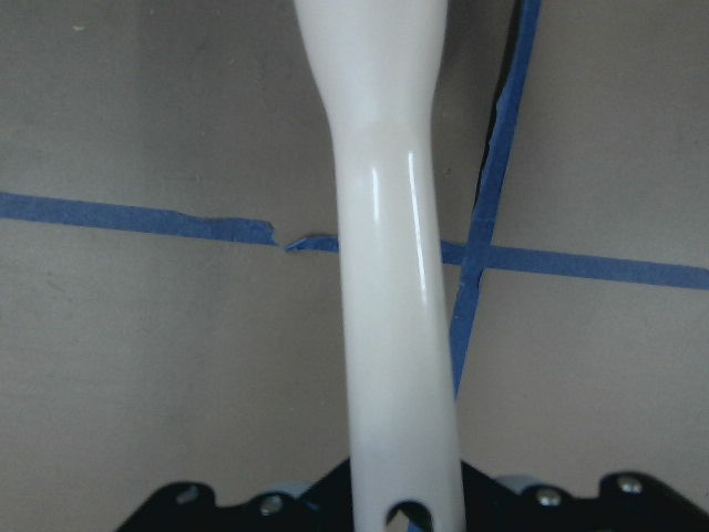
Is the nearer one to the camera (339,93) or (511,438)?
(339,93)

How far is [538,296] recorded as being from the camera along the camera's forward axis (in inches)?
8.63

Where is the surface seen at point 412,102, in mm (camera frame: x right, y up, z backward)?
(13, 37, -116)

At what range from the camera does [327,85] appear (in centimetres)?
12.4

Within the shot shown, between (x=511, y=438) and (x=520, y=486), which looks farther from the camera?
(x=511, y=438)

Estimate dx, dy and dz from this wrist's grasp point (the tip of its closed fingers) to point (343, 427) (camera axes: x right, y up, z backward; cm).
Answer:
(-1.8, -1.5, -7.6)

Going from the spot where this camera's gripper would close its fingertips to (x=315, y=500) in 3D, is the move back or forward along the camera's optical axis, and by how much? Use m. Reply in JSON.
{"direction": "back", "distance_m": 0.048}

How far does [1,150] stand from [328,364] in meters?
0.151

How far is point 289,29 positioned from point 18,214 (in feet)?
0.410

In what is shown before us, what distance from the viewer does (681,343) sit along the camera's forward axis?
231mm

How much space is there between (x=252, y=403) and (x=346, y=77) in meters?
0.159

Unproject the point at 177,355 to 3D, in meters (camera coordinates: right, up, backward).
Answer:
(-0.076, -0.037, -0.220)

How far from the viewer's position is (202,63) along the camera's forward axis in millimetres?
183

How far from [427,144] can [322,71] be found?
3.1 cm

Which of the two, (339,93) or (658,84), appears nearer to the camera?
(339,93)

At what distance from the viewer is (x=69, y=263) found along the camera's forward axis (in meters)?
0.204

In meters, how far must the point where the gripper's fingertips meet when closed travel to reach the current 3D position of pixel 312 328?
0.074

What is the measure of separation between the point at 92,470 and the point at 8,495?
0.044m

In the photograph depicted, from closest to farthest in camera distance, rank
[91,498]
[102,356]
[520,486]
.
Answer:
1. [520,486]
2. [102,356]
3. [91,498]

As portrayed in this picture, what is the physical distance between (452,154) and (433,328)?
0.098m

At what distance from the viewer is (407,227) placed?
0.379 ft

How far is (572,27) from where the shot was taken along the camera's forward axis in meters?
0.182

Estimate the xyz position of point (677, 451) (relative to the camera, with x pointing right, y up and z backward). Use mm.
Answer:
(158, -90, -252)

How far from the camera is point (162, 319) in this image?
8.44 inches

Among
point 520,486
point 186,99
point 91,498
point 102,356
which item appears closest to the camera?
point 520,486

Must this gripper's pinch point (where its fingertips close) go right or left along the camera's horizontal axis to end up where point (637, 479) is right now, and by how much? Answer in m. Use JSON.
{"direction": "right", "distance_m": 0.047}

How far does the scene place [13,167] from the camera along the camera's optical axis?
0.191 meters
